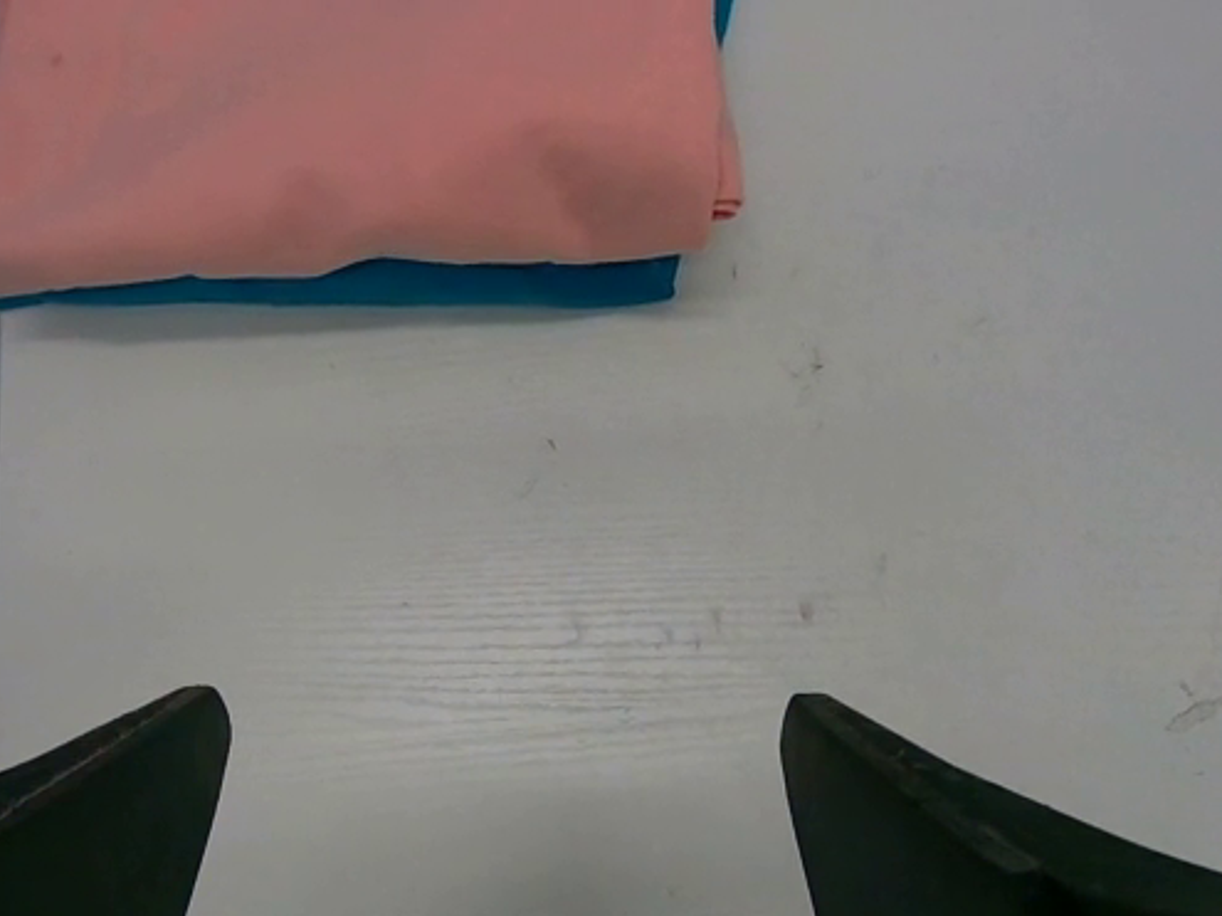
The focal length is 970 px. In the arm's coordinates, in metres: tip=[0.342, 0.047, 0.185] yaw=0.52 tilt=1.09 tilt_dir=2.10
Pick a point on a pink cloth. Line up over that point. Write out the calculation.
Pink cloth: pixel (171, 134)
Going straight down, the gripper lands at: (532, 758)
Error right in the picture ≈ -0.108 m
Error up in the picture ≈ 0.183 m
Picture right, in the arm's axes = (cos(yaw), sin(yaw)) = (cos(0.52), sin(0.52)) = (0.868, 0.497)
Picture up, in the arm's axes = (-sin(yaw), cos(yaw)) = (-0.497, 0.868)
Move = error right · picture right + error up · picture up = -0.108 · (0.868, 0.497) + 0.183 · (-0.497, 0.868) = (-0.185, 0.105) m
Goal = tip + move = (0.342, 0.047) + (-0.185, 0.105) = (0.157, 0.152) m
Distance to move = √((-0.185)² + 0.105²) = 0.213 m
Lined up before moving (within 0.02 m)? 0.213 ≥ 0.02, so no
